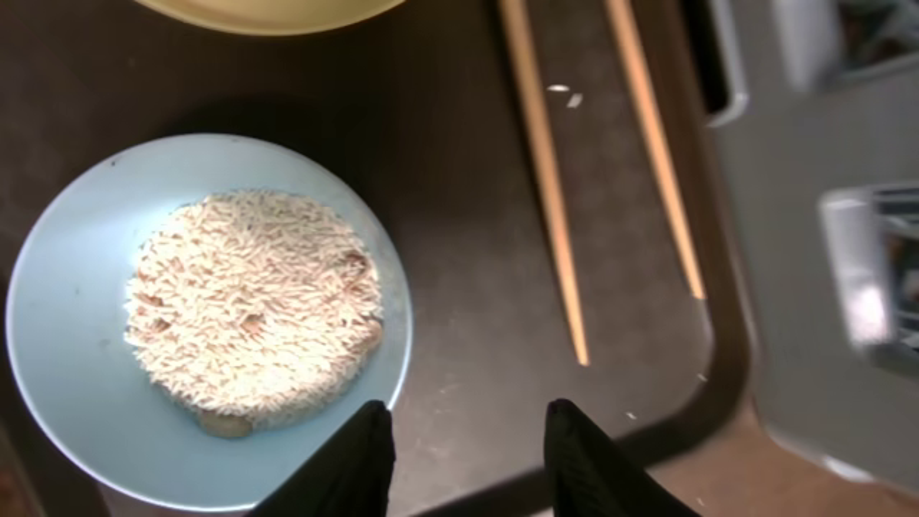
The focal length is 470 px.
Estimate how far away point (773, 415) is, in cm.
21.7
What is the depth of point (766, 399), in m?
0.218
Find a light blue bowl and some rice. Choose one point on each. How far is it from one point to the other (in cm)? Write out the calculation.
Light blue bowl: pixel (109, 418), depth ≈ 15.6 cm
Rice: pixel (256, 310), depth ≈ 17.7 cm
Offset across the image ≈ 5.3 cm
Depth offset = 17.7 − 15.6 = 2.1 cm
Straight-line distance = √(offset across the image² + depth offset²) = √(5.3² + 2.1²) = 5.7 cm
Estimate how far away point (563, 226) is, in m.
0.201
